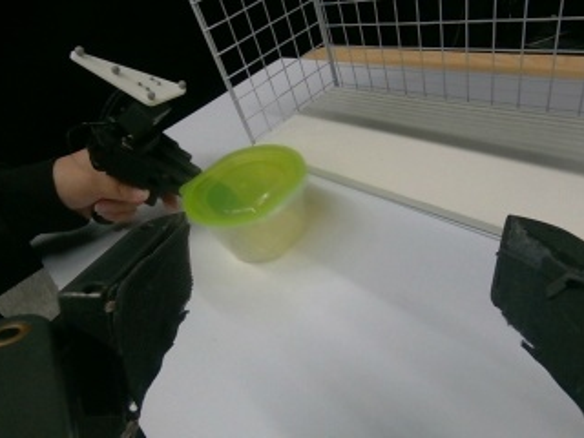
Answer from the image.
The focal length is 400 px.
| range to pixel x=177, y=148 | 39.2cm. |
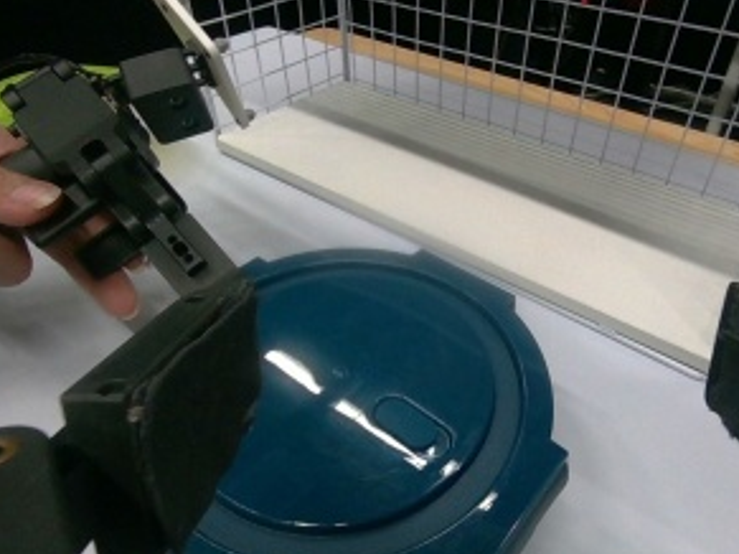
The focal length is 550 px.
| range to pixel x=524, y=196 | 37.5cm. |
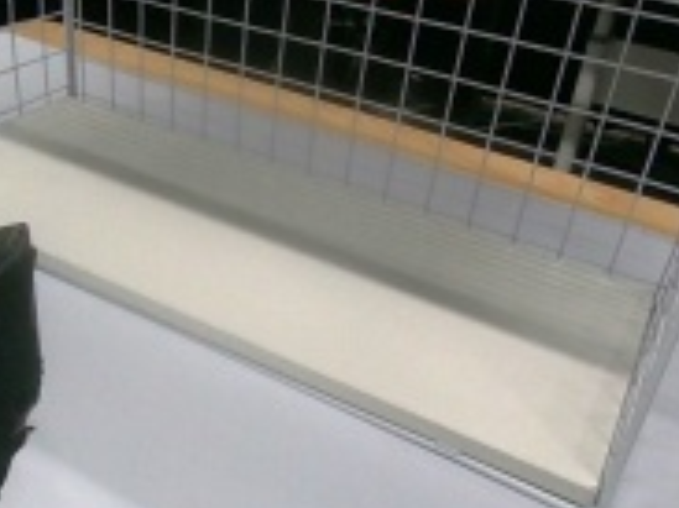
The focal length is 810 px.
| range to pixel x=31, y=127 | 49.4cm. |
